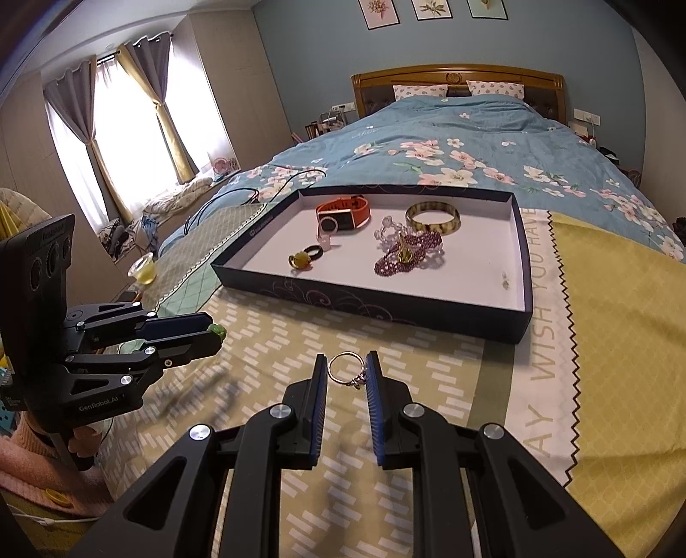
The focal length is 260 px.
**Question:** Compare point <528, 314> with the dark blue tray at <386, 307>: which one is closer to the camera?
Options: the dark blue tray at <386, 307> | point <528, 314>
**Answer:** point <528, 314>

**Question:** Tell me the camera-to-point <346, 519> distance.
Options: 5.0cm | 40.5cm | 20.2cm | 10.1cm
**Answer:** 10.1cm

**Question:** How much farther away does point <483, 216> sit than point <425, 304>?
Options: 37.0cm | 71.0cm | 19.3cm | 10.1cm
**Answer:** 10.1cm

